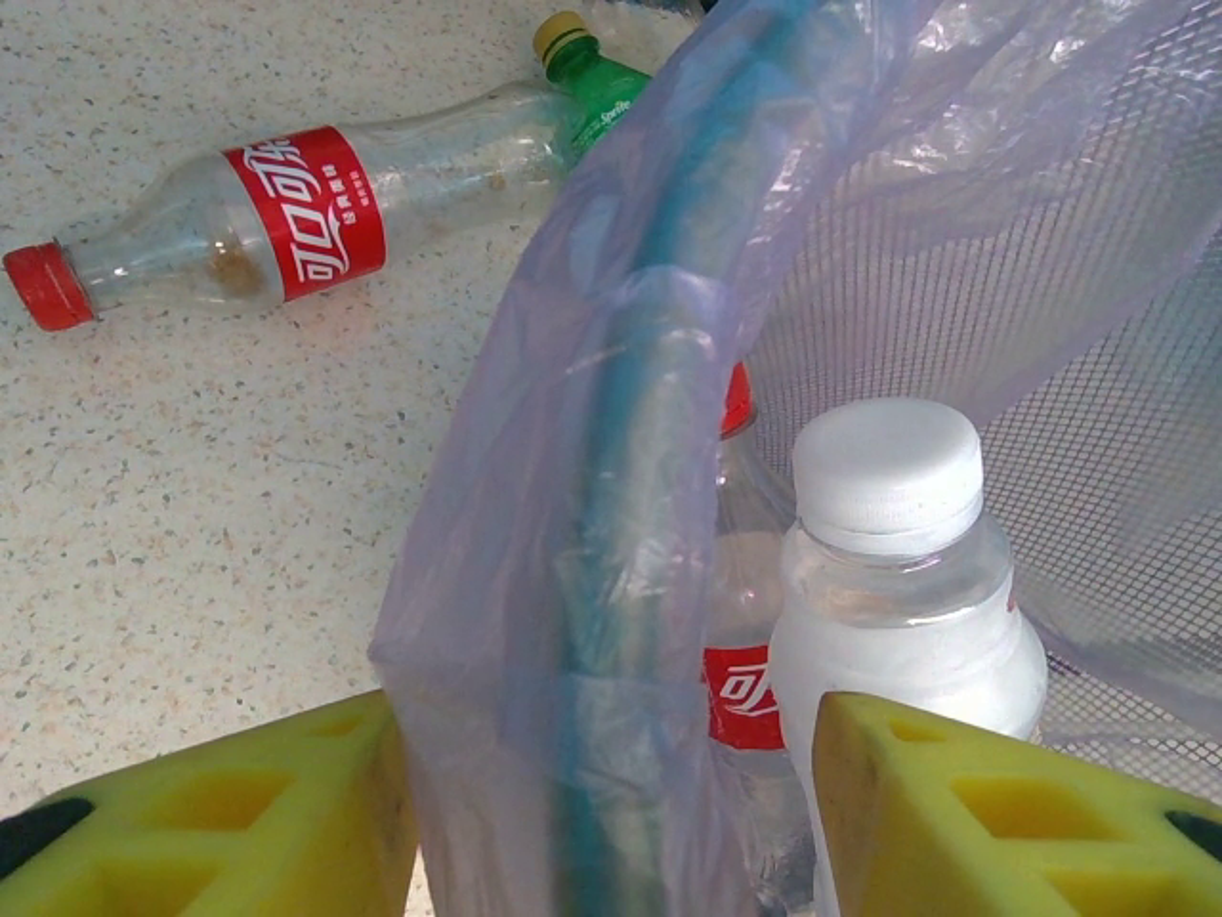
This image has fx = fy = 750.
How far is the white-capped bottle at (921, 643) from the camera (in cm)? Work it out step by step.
Actual size ≈ 6.3 cm
Endpoints: (769, 674), (1028, 623)
Apparent size = √((1028 − 769)² + (674 − 623)²) = 264 px
Distance = focal length × actual size / apparent size = 750 × 6.3 / 264 = 17.9 cm
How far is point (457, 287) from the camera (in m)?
0.365
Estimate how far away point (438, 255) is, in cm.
36.6
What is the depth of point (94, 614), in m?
0.273
